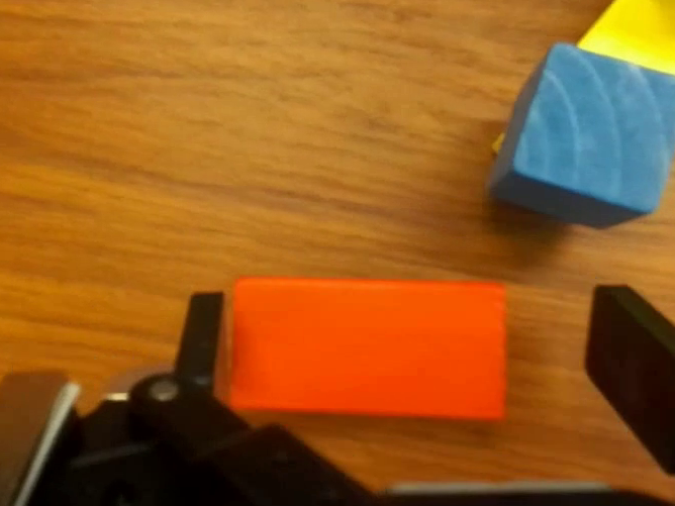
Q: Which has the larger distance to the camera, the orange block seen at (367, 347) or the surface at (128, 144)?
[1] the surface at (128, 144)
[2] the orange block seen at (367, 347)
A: [1] the surface at (128, 144)
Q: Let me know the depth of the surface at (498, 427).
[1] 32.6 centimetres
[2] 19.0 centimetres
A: [2] 19.0 centimetres
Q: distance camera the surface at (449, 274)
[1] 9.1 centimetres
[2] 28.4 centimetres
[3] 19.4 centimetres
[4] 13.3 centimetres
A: [3] 19.4 centimetres
